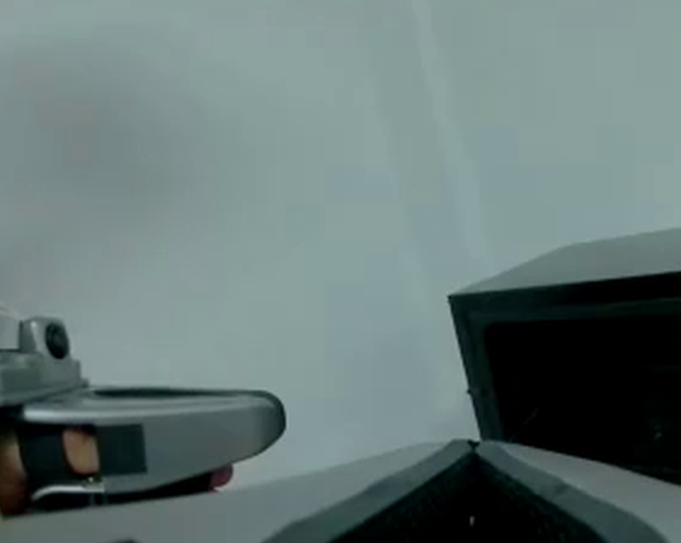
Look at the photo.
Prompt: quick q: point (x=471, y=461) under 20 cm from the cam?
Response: yep

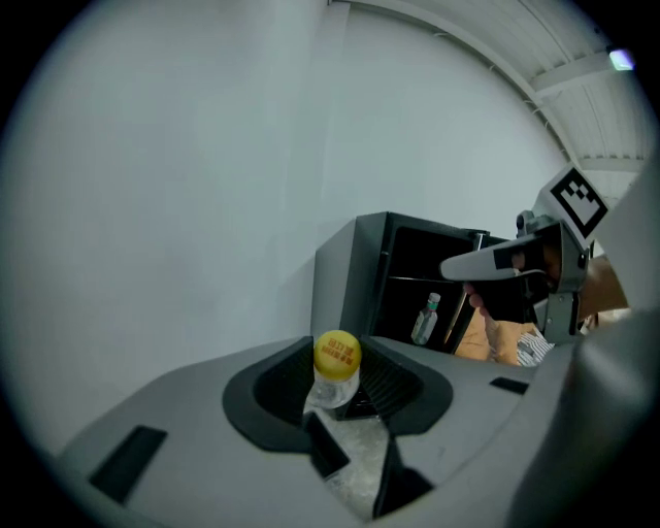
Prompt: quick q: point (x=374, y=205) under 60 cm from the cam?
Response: nope

